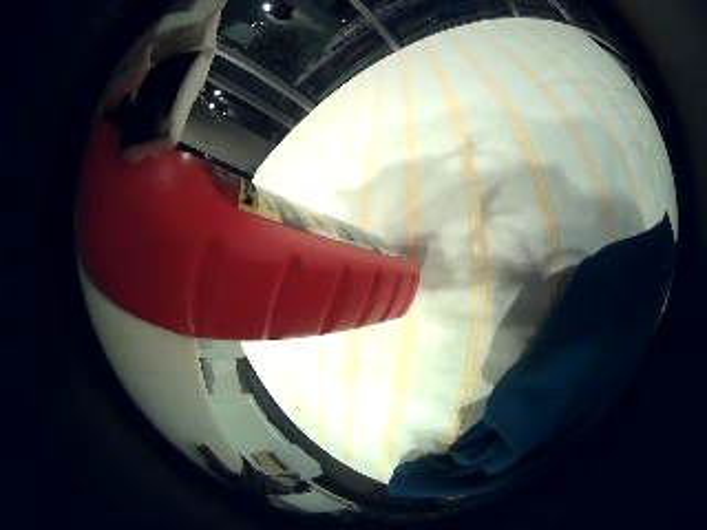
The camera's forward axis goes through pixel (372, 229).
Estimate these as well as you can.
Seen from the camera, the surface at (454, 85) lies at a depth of 20.3 cm.
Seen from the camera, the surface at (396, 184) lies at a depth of 20.9 cm.
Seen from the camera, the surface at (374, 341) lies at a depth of 15.7 cm.
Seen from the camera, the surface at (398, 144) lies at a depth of 23.1 cm.
